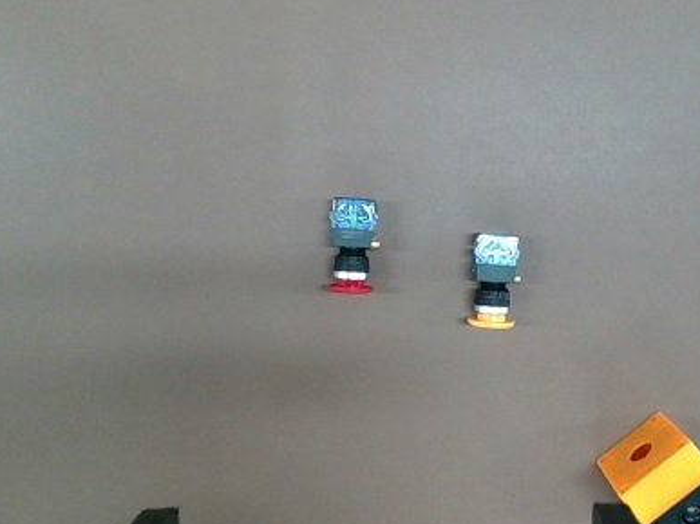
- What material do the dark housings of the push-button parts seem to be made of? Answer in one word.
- Plastic
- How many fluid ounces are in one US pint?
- One US pint contains 16 US fluid ounces.
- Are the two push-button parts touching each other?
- No, they're apart.
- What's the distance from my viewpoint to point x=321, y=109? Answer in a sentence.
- Its depth is about 58.3 cm.
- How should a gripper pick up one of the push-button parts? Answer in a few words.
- Gently, by its dark body.
